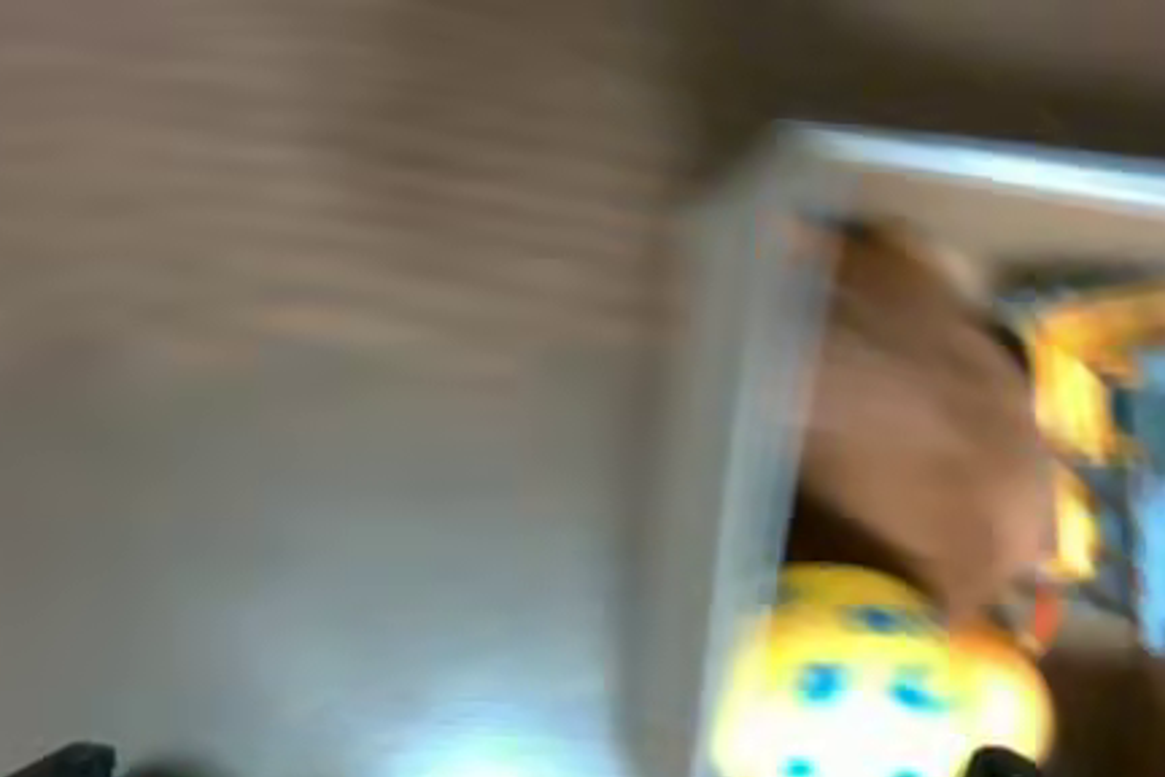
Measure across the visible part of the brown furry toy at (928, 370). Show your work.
Actual size ~ 9.5 cm
Edge pixels: (918, 587), (935, 250)
Size in pixels = sqrt((935 - 918)**2 + (587 - 250)**2) = 337 px
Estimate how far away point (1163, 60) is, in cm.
29.4
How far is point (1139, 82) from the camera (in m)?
0.294
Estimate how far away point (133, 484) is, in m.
0.286
